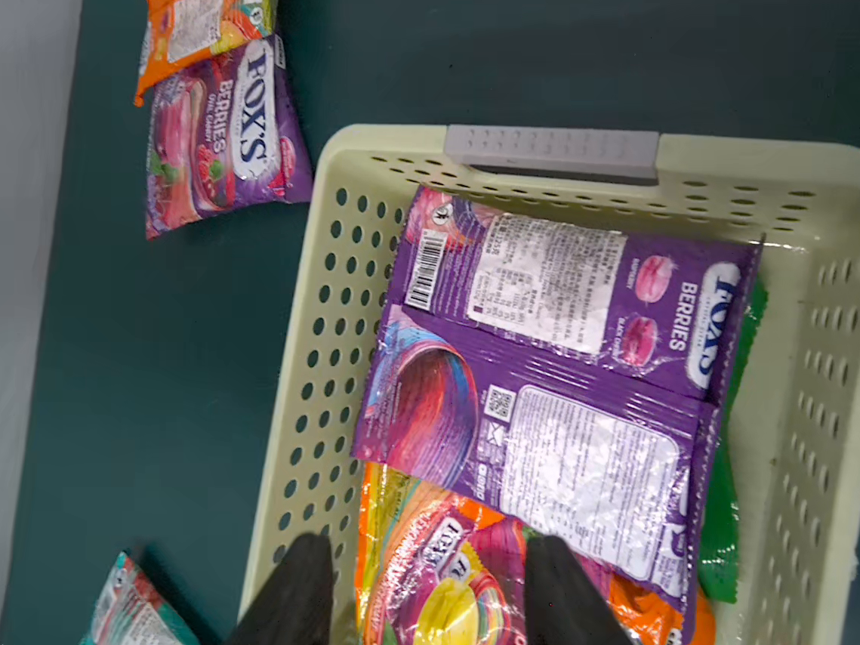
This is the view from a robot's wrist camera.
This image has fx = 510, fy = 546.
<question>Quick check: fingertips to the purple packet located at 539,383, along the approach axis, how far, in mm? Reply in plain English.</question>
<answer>Along the gripper's pointing direction, the purple packet located at 539,383 lies ahead of the fingertips by 109 mm.</answer>
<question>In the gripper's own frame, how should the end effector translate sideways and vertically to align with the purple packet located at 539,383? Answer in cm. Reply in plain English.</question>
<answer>To center the purple packet located at 539,383 on the tool axis, the gripper moves 4.9 cm to the right and 4.4 cm down.</answer>
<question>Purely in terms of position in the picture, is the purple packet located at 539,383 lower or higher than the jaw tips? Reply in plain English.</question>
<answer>The purple packet located at 539,383 is higher in the picture.</answer>
